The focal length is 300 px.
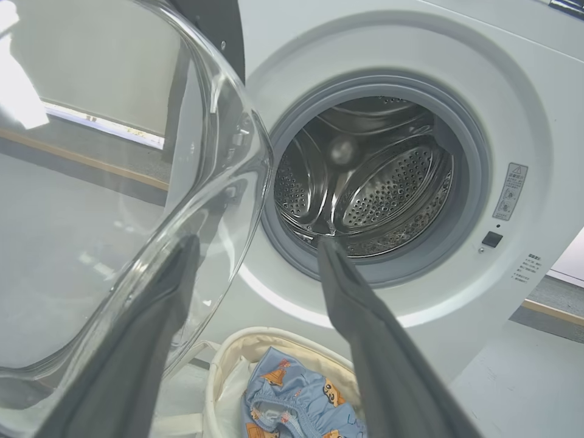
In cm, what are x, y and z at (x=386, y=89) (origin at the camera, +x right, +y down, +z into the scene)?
(12.3, -16.9, 39.7)

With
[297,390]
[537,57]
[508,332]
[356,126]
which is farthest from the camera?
[508,332]

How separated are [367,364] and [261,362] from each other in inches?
19.80

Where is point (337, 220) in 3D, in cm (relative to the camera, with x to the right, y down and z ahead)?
(12.7, 0.5, 86.3)

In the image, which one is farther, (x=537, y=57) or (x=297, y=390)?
(x=297, y=390)

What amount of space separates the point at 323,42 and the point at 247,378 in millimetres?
543

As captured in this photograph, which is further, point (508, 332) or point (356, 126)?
point (508, 332)

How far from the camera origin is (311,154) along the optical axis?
809mm

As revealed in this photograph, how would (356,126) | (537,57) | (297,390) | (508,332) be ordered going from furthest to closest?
1. (508,332)
2. (356,126)
3. (297,390)
4. (537,57)

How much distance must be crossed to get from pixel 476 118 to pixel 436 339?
36.6 cm

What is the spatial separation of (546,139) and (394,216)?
0.450 metres

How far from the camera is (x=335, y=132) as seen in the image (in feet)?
2.529

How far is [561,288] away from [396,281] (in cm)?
140.0

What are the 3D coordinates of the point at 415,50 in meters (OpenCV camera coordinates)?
(0.154, -0.211, 0.377)

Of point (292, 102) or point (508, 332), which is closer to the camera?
point (292, 102)

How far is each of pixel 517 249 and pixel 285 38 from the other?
0.449 meters

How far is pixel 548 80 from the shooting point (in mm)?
373

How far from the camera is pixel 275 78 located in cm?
39.9

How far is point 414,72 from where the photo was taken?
388 mm

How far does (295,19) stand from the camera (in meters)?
0.360

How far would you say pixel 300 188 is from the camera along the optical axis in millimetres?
850

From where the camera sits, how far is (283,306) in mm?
547

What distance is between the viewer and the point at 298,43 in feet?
1.221
